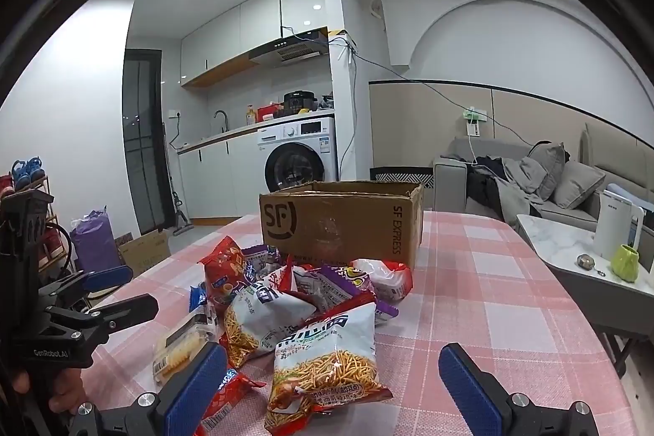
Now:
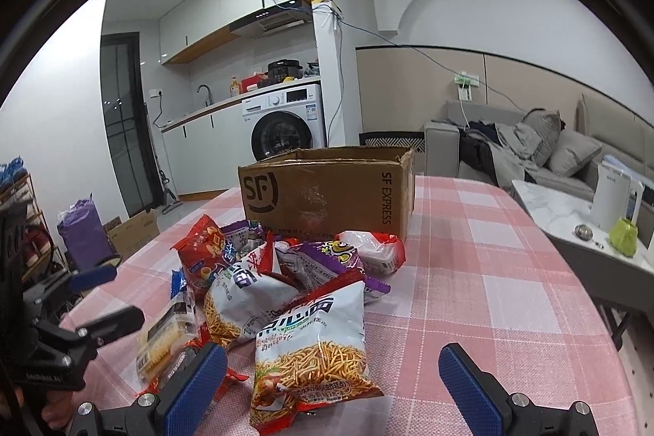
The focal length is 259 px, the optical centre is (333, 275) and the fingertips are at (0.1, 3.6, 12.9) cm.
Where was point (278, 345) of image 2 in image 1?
[297, 354]
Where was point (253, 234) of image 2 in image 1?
[271, 258]
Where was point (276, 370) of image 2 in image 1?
[295, 375]
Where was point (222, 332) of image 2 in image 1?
[241, 343]
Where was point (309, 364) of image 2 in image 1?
[326, 369]
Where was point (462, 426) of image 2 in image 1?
[464, 434]
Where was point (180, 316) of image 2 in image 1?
[201, 326]
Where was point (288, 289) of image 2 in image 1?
[306, 307]
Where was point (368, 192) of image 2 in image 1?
[380, 223]
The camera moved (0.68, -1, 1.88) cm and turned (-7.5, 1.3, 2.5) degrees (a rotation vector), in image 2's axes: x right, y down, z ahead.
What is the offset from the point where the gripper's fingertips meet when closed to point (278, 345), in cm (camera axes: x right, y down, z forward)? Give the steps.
Match in image 1: (297, 354)
Lens distortion: small
Without the rotation = (297, 354) rotated by (7.5, -1.3, -2.5) degrees = (295, 320)
Parallax in y = 320 - 345 = -25 px
Pixels from centre = 320 - 275 = 45 px
Depth = (focal length · move down - pixels from centre · move ahead) / parallax = (259 · (-1) - 45 · 1.88) / (-25) = (-259 - 84.6) / (-25) = -343.6 / (-25) = 13.7 cm
Right of the camera ≈ -3.0 cm
Down from the camera ≈ 3.9 cm
Offset = (right, down, depth) - fingertips = (-3.0, 3.9, 13.7) - (0.1, 3.6, 12.9) = (-3.1, 0.3, 0.8) cm
Is that point where the fingertips would close? maybe
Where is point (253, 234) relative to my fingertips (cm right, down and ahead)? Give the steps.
Match in image 1: (271, 258)
Lens distortion: small
Without the rotation = (271, 258) rotated by (7.5, -1.3, -2.5) degrees = (262, 226)
Parallax in x = 262 - 253 = 9 px, too small to triangulate
Estimated depth ≈ 27.4 cm
Right of the camera ≈ -8.8 cm
Down from the camera ≈ -4.5 cm
Offset = (right, down, depth) - fingertips = (-8.8, -4.5, 27.4) - (0.1, 3.6, 12.9) = (-8.9, -8.1, 14.5) cm
Is that point where the fingertips would close? no
